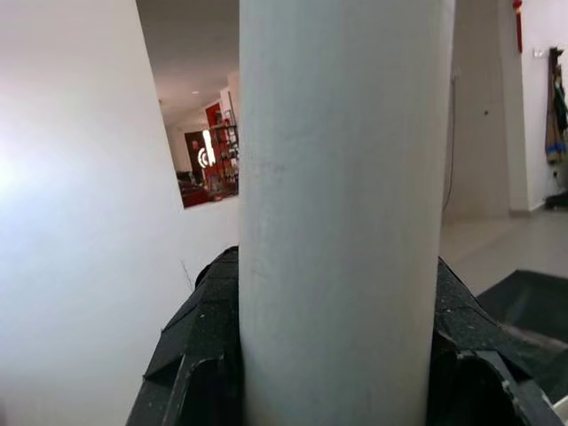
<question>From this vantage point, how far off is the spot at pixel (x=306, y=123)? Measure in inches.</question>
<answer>approx. 2.3 inches</answer>
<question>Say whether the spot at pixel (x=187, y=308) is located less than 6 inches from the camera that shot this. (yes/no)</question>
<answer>yes</answer>
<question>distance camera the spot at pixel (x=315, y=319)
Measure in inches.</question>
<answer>approx. 2.2 inches</answer>
